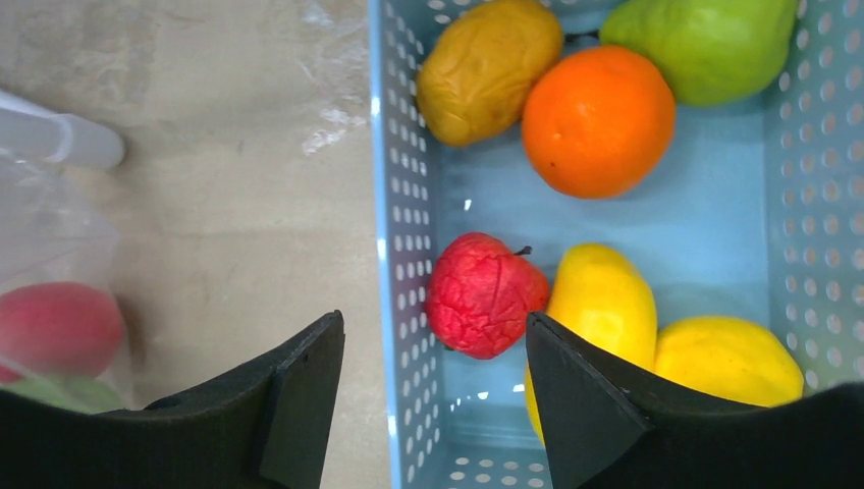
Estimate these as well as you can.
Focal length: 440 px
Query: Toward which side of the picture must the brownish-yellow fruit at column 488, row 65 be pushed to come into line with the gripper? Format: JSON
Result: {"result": "left"}
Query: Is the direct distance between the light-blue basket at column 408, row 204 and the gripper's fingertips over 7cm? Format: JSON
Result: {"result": true}
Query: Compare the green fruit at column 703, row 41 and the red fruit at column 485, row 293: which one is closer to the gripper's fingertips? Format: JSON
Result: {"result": "red fruit"}
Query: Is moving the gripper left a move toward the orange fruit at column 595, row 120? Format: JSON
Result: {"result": false}
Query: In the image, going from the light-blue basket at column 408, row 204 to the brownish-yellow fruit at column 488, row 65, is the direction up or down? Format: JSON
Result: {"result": "up"}
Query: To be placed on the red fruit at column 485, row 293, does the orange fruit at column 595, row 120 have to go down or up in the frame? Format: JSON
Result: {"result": "down"}
